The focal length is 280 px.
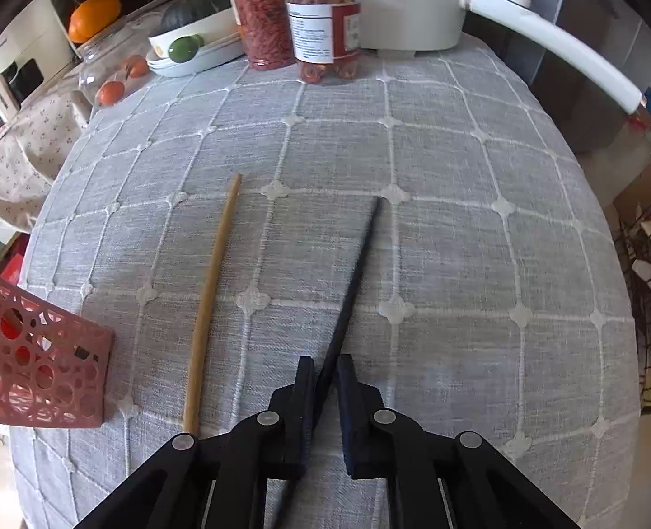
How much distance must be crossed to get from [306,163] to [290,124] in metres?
0.05

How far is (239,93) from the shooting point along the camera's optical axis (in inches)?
8.63

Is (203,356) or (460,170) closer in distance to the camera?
(203,356)

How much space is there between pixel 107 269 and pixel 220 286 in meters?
0.10

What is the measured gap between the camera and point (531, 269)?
13.2cm

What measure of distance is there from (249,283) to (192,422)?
0.262 ft

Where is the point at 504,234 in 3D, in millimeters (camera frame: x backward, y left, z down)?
(-142, -107, -21)

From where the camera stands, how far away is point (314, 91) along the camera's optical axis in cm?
20.9

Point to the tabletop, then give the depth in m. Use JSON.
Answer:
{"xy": [461, 228], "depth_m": 0.146}

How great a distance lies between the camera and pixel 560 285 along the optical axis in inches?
4.92

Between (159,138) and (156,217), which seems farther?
(159,138)

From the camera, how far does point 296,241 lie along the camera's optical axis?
0.15 meters

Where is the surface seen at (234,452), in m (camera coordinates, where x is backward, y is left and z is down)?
(-0.058, 0.024, 0.048)

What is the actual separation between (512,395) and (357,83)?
258 millimetres

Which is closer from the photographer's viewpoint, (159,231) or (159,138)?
(159,231)

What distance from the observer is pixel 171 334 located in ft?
0.44

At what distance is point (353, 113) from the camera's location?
19.1cm

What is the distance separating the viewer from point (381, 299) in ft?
0.44
